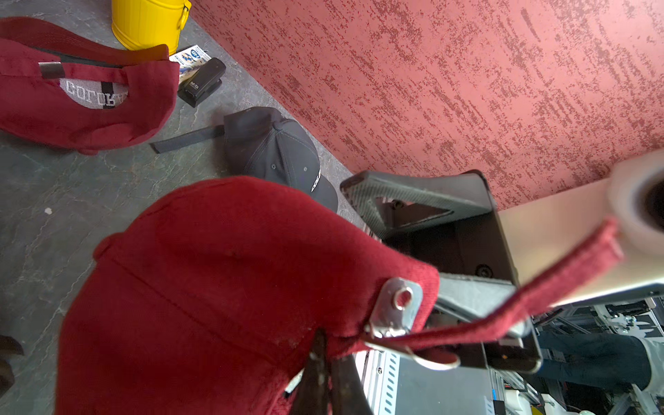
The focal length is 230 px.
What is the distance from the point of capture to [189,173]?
379 mm

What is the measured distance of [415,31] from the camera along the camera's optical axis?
0.467 metres

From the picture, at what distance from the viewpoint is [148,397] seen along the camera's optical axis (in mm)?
92

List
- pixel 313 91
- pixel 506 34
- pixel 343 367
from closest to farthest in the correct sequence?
pixel 343 367
pixel 506 34
pixel 313 91

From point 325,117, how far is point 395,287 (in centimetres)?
61.7

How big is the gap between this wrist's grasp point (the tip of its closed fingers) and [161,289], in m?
0.074

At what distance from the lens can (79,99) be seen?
1.038 feet

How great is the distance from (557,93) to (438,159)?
24.4cm

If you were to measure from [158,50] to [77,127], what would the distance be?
0.499ft

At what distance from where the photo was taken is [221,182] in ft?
0.352

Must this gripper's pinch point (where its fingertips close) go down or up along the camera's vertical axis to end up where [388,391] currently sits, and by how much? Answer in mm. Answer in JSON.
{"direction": "down", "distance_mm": 276}

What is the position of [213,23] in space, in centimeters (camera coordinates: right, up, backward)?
(-28.9, 42.8, -58.2)

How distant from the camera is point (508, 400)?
2.204 feet

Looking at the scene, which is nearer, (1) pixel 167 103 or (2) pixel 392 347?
(2) pixel 392 347

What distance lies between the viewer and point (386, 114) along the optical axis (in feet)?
1.922

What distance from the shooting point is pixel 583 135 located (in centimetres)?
48.7

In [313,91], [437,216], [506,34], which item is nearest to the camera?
[437,216]

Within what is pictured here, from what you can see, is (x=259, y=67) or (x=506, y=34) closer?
(x=506, y=34)

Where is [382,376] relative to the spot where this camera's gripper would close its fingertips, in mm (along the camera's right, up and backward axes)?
(100, -253, -347)

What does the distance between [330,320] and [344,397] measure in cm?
2.7

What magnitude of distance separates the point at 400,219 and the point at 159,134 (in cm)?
41.0

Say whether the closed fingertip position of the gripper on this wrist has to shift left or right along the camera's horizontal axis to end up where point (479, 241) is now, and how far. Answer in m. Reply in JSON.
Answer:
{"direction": "right", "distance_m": 0.080}

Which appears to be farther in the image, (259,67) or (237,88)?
(259,67)

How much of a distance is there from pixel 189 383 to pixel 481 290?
0.125m

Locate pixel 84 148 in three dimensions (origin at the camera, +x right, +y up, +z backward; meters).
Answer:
(-0.280, 0.062, -0.266)

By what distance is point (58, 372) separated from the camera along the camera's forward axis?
9.8cm

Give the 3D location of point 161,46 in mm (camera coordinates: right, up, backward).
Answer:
(-261, 232, -362)
